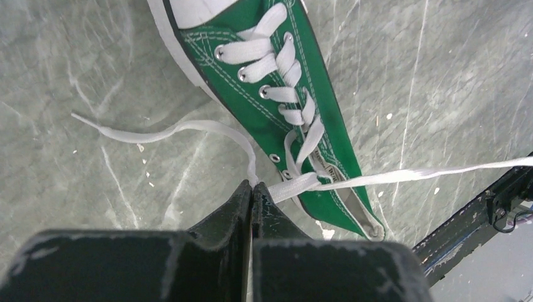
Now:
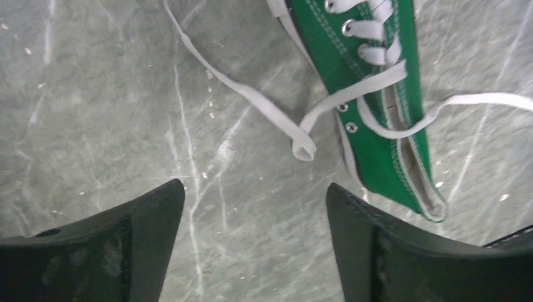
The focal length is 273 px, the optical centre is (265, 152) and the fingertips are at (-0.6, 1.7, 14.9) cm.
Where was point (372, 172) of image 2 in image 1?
[315, 206]
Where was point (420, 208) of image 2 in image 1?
[362, 233]
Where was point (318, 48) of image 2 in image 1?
[242, 112]
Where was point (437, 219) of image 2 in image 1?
[378, 239]
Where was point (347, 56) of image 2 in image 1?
[270, 115]
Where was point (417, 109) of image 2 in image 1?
[344, 143]
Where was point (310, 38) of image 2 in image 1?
[232, 104]
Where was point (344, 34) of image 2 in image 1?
[262, 97]
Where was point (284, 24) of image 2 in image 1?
[206, 92]
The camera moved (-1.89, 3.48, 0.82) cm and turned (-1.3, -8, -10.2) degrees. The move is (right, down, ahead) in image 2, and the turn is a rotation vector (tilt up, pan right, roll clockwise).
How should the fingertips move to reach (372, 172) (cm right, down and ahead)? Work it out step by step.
In image 1: (315, 206)
Lens distortion: small
Without the rotation = (315, 206) rotated by (1.3, 8, 10.2) degrees = (345, 213)
Disparity in y = 213 − 172 = 41 px
Pixels from centre = 213 − 152 = 61 px
Depth = (focal length × move down − pixels from centre × move ahead) ÷ disparity = (273 × 3.48 − 61 × 0.82) ÷ 41 = (950.04 − 50.02) ÷ 41 = 900.02 ÷ 41 = 22.0 cm
Right of the camera = (x − centre x) × depth ÷ focal length = (372 − 265) × 22.0 ÷ 273 = 8.6 cm
Down from the camera = (y − centre y) × depth ÷ focal length = (172 − 152) × 22.0 ÷ 273 = 1.6 cm
Offset = (right, down, depth) − fingertips = (8.6, 1.6, 22.0) − (-0.6, 1.7, 14.9) = (9.2, -0.1, 7.1) cm
Between the fingers? no
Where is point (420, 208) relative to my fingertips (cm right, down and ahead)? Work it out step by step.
In image 1: (362, 233)
Lens distortion: small
Without the rotation = (362, 233) rotated by (1.3, 8, 10.2) degrees = (390, 251)
Disparity in y = 251 − 208 = 43 px
Pixels from centre = 251 − 152 = 99 px
Depth = (focal length × move down − pixels from centre × move ahead) ÷ disparity = (273 × 3.48 − 99 × 0.82) ÷ 43 = (950.04 − 81.18) ÷ 43 = 868.86 ÷ 43 = 20.2 cm
Right of the camera = (x − centre x) × depth ÷ focal length = (420 − 265) × 20.2 ÷ 273 = 11.5 cm
Down from the camera = (y − centre y) × depth ÷ focal length = (208 − 152) × 20.2 ÷ 273 = 4.1 cm
Offset = (right, down, depth) − fingertips = (11.5, 4.1, 20.2) − (-0.6, 1.7, 14.9) = (12.1, 2.4, 5.3) cm
Between the fingers? no
